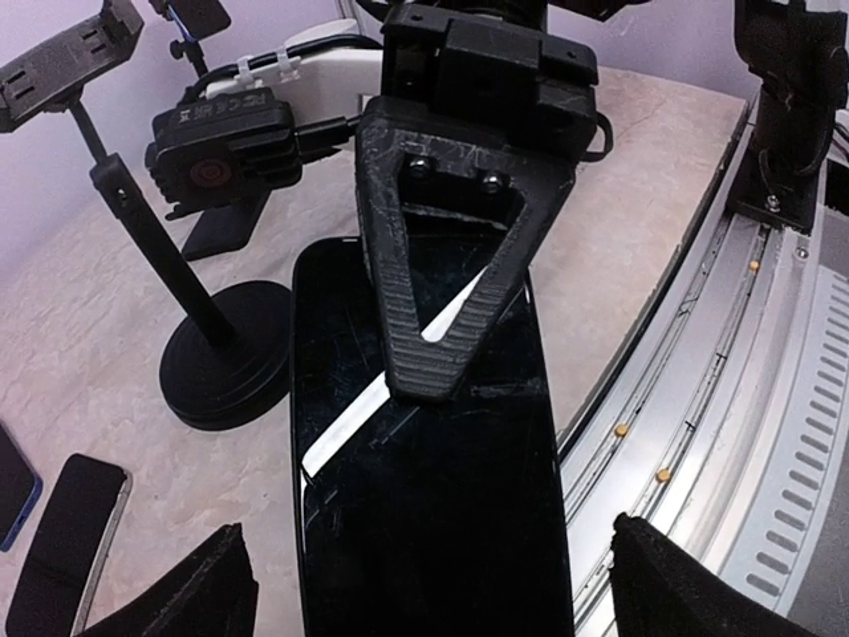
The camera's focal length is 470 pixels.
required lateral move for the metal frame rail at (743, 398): right
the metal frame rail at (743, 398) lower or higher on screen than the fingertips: higher
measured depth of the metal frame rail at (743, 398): 7.7 in
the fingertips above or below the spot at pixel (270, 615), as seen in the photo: above
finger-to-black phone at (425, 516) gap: 0.6 in
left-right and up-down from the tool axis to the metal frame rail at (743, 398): right: 6.2 in, then down: 1.4 in
